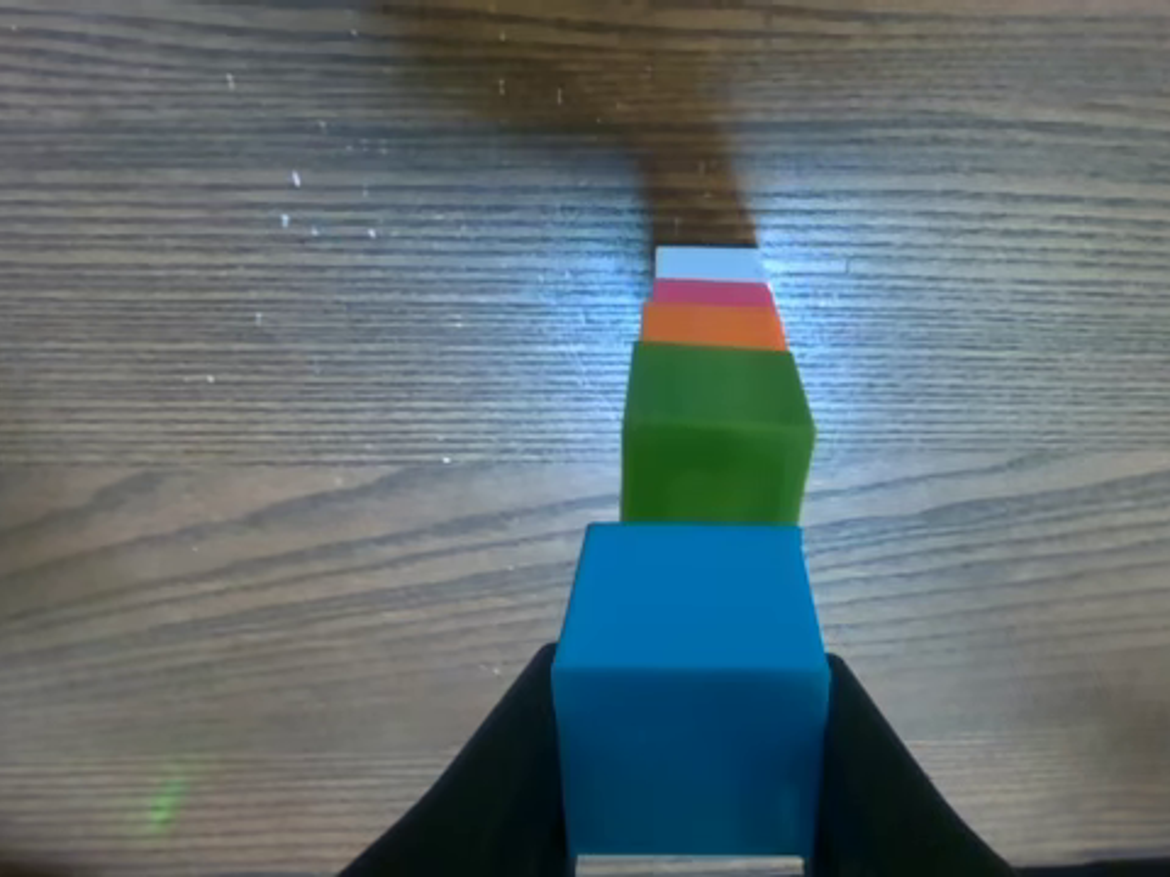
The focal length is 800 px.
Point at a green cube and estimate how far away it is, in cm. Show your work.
Pixel: (717, 427)
Edges: (624, 430), (813, 443)
Size in the image = √((813 − 624)² + (443 − 430)²) = 189 px
True size ≈ 2.8 cm
Distance from the camera = focal length × true size / size in the image = 800 × 2.8 / 189 = 11.9 cm
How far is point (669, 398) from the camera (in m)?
0.12
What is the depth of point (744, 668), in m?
0.08
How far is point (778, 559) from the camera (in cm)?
9.2
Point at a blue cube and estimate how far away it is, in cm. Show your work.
Pixel: (688, 668)
Edges: (554, 689), (827, 689)
Size in the image = 827 − 554 = 273 px
True size ≈ 2.6 cm
Distance from the camera = focal length × true size / size in the image = 800 × 2.6 / 273 = 7.6 cm
